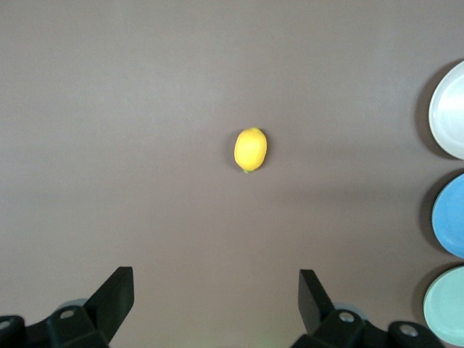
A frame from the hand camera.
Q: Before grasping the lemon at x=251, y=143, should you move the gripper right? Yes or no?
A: yes
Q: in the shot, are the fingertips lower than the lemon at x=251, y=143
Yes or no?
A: Yes.
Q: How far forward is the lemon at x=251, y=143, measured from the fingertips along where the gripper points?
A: Estimated 37.9cm.
